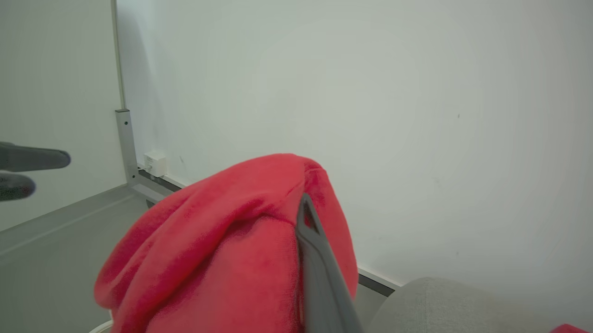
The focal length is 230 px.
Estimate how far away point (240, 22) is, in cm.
64.3
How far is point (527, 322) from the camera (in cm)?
33.0
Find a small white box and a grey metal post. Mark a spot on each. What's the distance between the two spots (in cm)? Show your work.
Small white box: pixel (155, 164), depth ≈ 97.2 cm
Grey metal post: pixel (122, 138), depth ≈ 81.0 cm
Gap in the image plane ≈ 8.5 cm
Depth gap = 97.2 − 81.0 = 16.2 cm
Distance = √(gap in the image plane² + depth gap²) = √(8.5² + 16.2²) = 18.3 cm
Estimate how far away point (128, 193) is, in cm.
94.7
